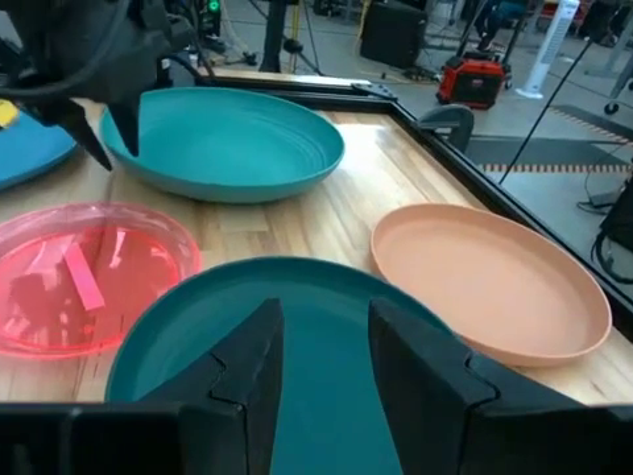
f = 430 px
Say how far pixel (x=364, y=318) is from pixel (x=389, y=165).
A: 7.4 cm
B: 11.5 cm
C: 17.9 cm
D: 27.7 cm
Answer: D
From where the camera stands, is pixel (x=364, y=318) or pixel (x=389, y=165) closer?
A: pixel (x=389, y=165)
B: pixel (x=364, y=318)
Answer: B
Compute the depth of pixel (x=493, y=165) in camera coordinates.
A: 254.4 cm
B: 501.8 cm
Answer: A
Tell me if pixel (x=336, y=177) is nearer to the camera than 110 cm.
A: No
B: Yes
Answer: B
